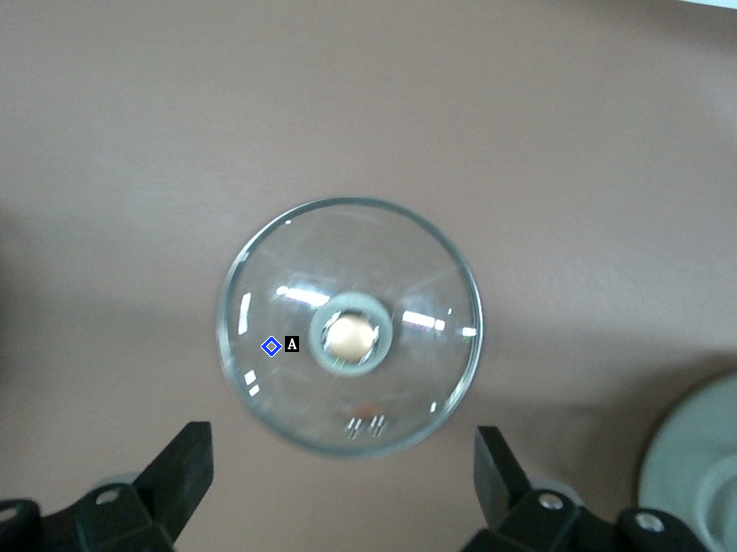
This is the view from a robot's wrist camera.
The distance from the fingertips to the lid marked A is 25.3 cm.
